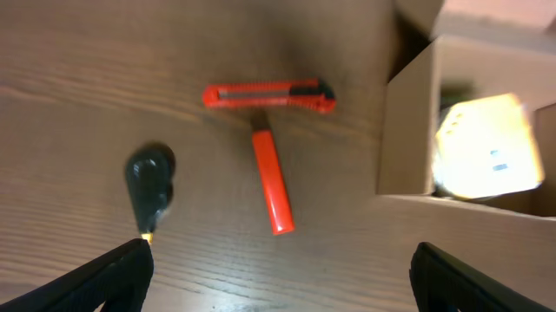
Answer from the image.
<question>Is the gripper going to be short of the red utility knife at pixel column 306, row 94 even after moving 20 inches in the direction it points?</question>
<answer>no</answer>
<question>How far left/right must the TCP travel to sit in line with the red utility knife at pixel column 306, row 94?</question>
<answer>2.9 centimetres right</answer>
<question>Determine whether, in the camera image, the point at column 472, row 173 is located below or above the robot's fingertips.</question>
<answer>above</answer>
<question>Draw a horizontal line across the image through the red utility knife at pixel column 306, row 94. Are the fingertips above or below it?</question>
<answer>below</answer>
